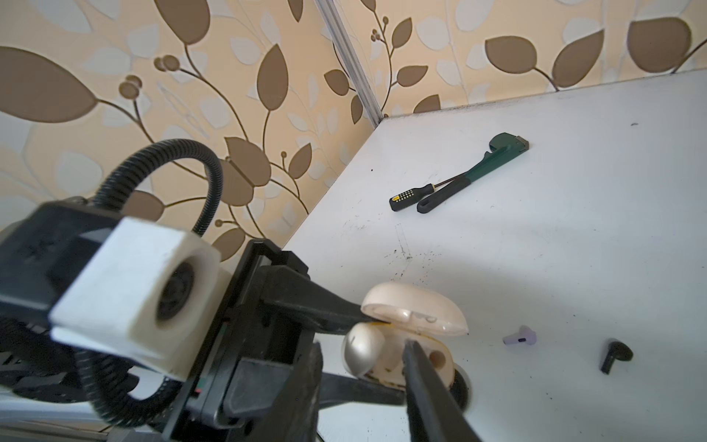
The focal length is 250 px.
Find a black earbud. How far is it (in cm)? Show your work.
Position in the image: (614, 354)
Edge pixels: (602, 362), (627, 346)
Size in the image = √((627 − 602)² + (362 − 346)²) = 30 px
Physical size ≈ 2.7 cm
Depth = focal length × physical size / size in the image = 250 × 2.7 / 30 = 22.5 cm
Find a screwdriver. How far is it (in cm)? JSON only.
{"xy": [411, 195], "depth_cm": 49.3}
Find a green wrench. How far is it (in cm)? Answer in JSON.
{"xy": [481, 172], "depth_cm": 46.1}
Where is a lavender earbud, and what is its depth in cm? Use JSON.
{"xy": [519, 336], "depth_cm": 27.9}
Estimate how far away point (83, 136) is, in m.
0.42
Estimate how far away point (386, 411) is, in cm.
30.2
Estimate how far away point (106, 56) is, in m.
0.43
